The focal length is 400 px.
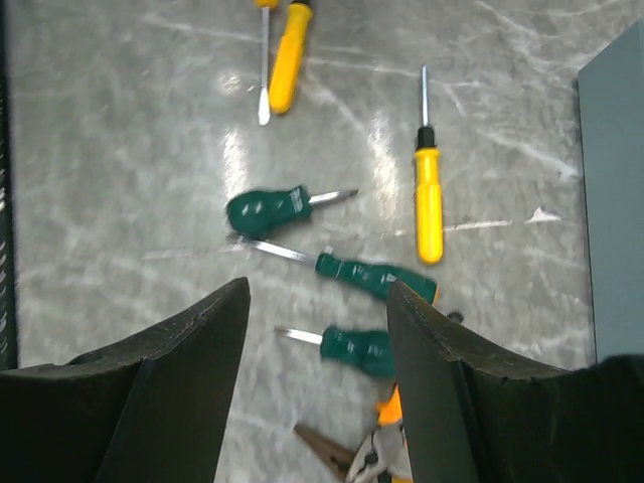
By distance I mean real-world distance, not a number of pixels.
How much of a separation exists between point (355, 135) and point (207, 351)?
237 mm

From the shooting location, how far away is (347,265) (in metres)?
0.281

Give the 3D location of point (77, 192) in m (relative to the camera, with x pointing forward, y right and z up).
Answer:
(0.319, -0.205, 0.038)

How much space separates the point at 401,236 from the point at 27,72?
13.33 inches

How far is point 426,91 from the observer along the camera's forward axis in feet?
0.987

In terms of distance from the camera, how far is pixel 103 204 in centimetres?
31.7

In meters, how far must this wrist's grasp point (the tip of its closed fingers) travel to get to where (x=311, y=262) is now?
0.152

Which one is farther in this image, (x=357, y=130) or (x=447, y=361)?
(x=357, y=130)

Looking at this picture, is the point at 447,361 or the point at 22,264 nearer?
the point at 447,361

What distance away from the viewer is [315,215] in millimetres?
304

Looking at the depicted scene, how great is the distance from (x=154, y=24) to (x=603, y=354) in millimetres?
424

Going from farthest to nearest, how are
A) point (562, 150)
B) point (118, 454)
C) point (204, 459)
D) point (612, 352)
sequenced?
1. point (562, 150)
2. point (612, 352)
3. point (204, 459)
4. point (118, 454)

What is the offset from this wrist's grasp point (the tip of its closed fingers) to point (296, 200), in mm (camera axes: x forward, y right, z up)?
(132, -18, 46)

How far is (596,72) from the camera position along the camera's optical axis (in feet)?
0.877

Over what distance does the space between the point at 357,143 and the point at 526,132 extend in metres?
0.128

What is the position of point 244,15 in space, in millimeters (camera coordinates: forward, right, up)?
(318, -70, 181)

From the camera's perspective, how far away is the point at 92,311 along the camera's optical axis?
312 mm

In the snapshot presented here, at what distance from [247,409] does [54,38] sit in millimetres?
343

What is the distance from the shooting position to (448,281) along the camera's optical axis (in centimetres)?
29.4

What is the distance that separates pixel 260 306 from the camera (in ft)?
0.993

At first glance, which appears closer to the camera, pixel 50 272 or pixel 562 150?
pixel 562 150

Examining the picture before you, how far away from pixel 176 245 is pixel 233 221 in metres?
0.065

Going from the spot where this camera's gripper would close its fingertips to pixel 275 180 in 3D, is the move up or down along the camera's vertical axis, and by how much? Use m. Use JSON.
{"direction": "up", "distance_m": 0.064}

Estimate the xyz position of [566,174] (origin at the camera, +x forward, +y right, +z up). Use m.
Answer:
(0.293, 0.176, 0.049)

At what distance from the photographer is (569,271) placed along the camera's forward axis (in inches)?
11.36

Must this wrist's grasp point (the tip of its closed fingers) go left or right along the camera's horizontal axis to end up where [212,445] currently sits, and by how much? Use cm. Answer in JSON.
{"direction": "left", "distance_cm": 2.6}

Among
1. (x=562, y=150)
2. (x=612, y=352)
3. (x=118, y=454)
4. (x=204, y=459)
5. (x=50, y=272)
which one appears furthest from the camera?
(x=50, y=272)
